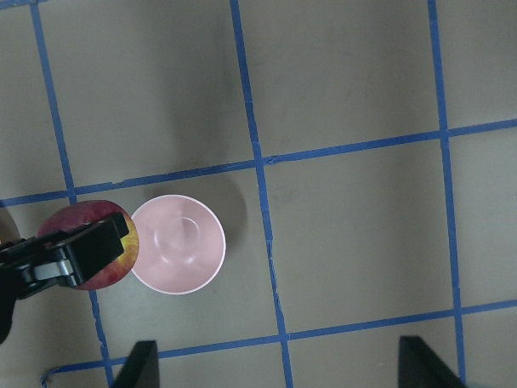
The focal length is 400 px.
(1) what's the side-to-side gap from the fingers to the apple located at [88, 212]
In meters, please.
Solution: left by 0.142
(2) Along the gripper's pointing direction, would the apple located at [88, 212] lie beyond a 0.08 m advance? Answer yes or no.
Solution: yes
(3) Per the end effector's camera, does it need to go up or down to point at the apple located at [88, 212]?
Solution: up
